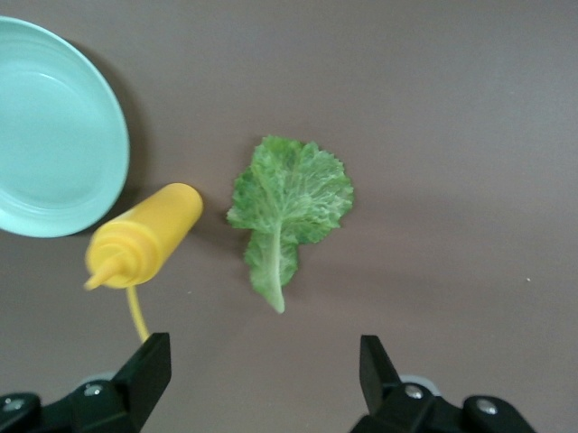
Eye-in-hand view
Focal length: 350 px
Input: Determine whether the lettuce leaf at (287,209) is within 31 centimetres of the end-effector fingertips. Yes or no?
Output: Yes.
Input: The yellow bottle at (144,238), left or right of the fingertips, and how much? Tell me briefly.
Output: Maybe 8.4 centimetres left.
Input: What's the vertical misalignment between the gripper heading and the yellow bottle at (144,238), seen in the wrist cam? Answer in a sentence.
Output: The yellow bottle at (144,238) is 3.9 centimetres up.
Input: Given the gripper's current pointing direction, how far ahead of the fingertips is the yellow bottle at (144,238)? Tell me briefly.
Output: 6.9 centimetres.
